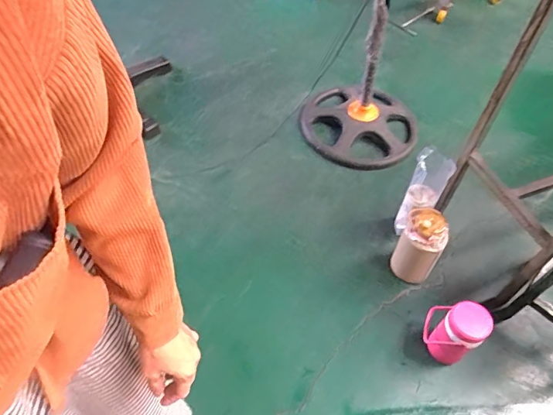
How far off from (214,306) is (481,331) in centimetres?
77.7

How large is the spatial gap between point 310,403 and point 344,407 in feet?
0.304

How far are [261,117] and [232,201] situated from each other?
0.521 metres

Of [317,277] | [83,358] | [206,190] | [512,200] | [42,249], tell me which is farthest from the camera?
[206,190]

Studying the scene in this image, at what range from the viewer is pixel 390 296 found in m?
1.380

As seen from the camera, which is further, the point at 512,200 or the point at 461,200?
the point at 461,200

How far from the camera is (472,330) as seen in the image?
1.117 metres

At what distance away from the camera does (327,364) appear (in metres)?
1.259

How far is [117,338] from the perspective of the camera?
58.8 centimetres

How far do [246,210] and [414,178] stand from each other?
23.47 inches

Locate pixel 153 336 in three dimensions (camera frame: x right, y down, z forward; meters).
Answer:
(-0.140, 0.148, 0.520)

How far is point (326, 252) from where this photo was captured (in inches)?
59.52

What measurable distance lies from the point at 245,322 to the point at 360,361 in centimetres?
36.1

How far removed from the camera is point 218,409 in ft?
4.032

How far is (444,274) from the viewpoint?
1.499 m

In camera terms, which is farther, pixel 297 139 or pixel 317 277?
pixel 297 139

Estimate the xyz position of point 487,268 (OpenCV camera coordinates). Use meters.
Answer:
(0.722, 0.208, 1.474)

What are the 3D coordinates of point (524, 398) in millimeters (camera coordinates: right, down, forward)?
(710, 545, 1226)

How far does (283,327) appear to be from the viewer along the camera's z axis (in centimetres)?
134.4

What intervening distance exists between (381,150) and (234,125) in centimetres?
64.9

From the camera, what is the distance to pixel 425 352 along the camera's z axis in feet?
4.193

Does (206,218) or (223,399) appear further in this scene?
(206,218)

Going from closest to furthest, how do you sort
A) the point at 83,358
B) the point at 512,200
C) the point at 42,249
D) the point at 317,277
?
the point at 42,249
the point at 83,358
the point at 512,200
the point at 317,277
